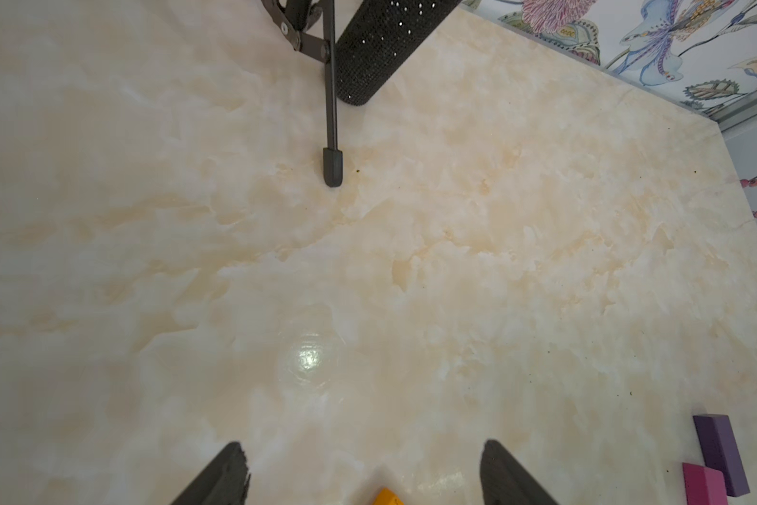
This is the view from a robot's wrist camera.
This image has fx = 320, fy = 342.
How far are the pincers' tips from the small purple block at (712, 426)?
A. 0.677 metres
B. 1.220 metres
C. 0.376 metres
C

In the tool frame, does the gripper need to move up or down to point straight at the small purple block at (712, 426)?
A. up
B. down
B

